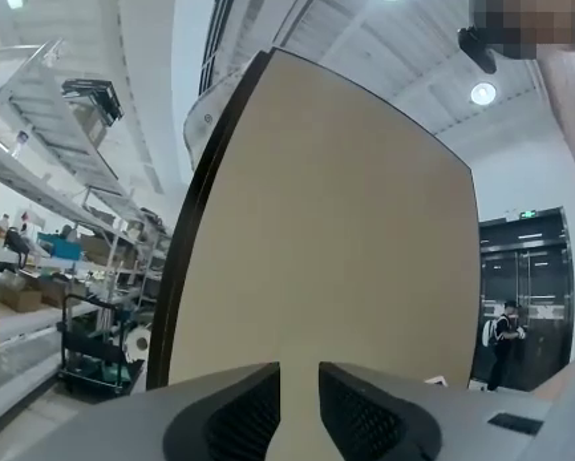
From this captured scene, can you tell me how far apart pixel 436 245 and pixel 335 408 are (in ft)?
1.794

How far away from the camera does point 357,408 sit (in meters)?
0.063

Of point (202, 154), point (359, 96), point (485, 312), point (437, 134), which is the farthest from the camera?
point (437, 134)

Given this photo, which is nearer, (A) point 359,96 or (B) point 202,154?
(B) point 202,154

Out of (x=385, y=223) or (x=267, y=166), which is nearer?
(x=267, y=166)

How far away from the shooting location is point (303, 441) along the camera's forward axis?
10.04 inches

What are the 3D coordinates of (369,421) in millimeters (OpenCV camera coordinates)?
(32, 76, 54)

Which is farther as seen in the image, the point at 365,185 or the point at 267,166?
the point at 365,185

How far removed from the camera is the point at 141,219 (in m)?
2.911

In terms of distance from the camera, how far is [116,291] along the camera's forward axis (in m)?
2.281

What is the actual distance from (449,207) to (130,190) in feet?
10.299

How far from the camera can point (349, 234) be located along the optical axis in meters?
0.395

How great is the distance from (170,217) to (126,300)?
5.590 ft

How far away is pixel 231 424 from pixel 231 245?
0.947ft

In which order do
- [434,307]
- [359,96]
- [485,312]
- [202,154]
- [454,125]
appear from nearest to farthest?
[202,154] → [434,307] → [359,96] → [485,312] → [454,125]

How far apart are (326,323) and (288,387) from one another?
0.438 ft

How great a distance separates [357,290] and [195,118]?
48.7cm

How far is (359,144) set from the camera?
0.470m

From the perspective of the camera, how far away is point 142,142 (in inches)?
96.19

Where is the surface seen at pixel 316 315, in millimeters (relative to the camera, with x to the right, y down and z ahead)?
(52, 152, 335)

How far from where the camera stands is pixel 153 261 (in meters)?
3.327

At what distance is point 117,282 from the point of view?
2313 mm

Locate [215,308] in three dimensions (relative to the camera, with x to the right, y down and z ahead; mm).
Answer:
(-117, 123, 297)
